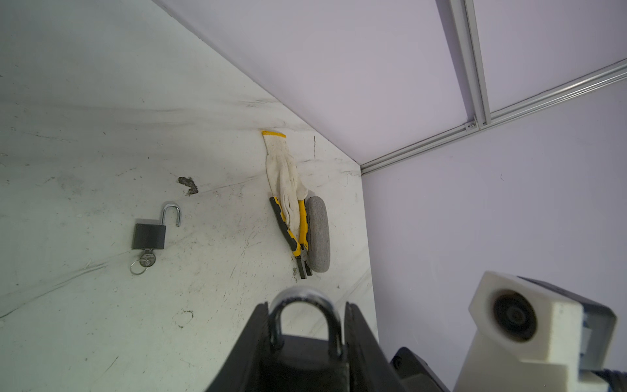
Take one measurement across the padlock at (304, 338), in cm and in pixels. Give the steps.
Actual size ≈ 2.7 cm
Opposite edges: (269, 338), (341, 338)
Apparent size = 341 - 269 = 72 px
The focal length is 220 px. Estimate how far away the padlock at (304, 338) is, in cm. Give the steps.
Distance = focal length * actual size / apparent size = 220 * 2.7 / 72 = 8.2 cm
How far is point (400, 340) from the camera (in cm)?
67.1
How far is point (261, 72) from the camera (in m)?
0.502
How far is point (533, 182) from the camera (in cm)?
55.8
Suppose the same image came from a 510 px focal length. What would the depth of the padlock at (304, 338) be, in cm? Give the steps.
Distance = focal length * actual size / apparent size = 510 * 2.7 / 72 = 19.1 cm
